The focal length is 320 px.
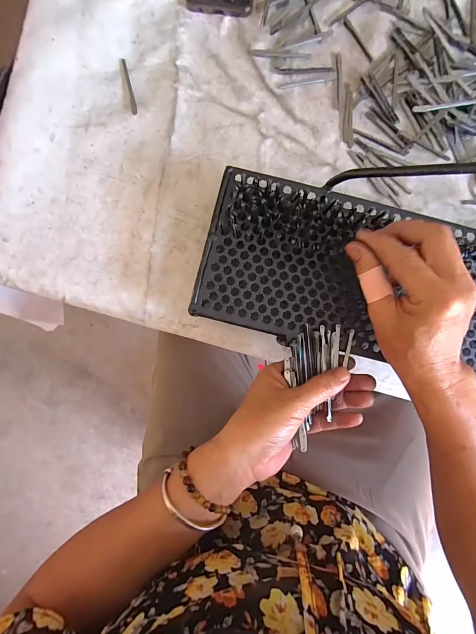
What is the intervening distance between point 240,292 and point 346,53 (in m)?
0.317

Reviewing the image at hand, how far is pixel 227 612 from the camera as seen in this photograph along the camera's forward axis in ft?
0.641

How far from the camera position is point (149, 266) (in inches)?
13.97

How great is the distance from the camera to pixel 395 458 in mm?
397

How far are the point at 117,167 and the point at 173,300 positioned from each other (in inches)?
6.53

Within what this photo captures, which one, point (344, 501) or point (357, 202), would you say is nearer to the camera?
point (357, 202)

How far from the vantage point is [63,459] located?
95.0cm

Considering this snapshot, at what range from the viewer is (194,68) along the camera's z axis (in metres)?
0.365

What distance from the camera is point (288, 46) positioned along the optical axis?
0.367 m

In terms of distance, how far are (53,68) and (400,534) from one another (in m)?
0.672

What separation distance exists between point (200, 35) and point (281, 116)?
135mm

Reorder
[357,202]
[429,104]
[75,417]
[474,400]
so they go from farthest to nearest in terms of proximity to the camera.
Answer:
[75,417] → [429,104] → [357,202] → [474,400]

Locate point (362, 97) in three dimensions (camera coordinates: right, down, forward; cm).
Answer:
(14.4, -25.4, 36.5)

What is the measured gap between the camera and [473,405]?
0.244 meters

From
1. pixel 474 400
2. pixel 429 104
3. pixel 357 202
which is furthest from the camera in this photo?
pixel 429 104

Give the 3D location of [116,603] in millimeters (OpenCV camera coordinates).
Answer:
(-89, 211, 233)

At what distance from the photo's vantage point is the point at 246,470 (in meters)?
0.244

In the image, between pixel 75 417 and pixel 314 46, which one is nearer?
pixel 314 46

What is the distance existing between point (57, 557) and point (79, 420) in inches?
30.49

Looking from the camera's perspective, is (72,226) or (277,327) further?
(72,226)

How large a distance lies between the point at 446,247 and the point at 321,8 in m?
0.344

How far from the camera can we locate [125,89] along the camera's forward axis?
0.366m

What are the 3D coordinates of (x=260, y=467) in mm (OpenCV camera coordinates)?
(18, 119, 249)
